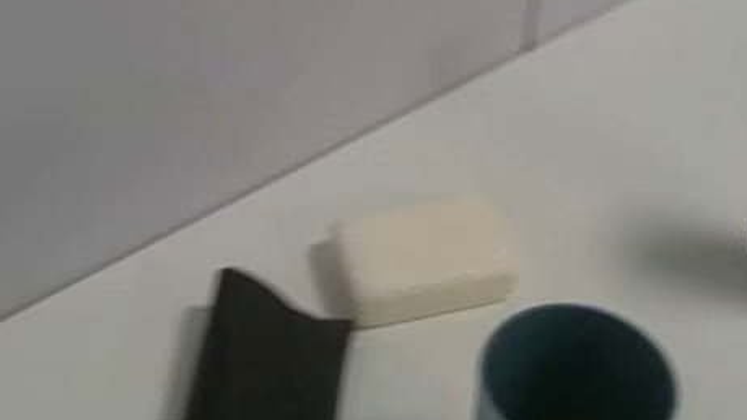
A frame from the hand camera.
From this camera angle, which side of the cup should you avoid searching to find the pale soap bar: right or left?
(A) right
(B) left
(A) right
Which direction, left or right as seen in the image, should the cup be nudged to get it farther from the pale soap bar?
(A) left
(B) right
(B) right
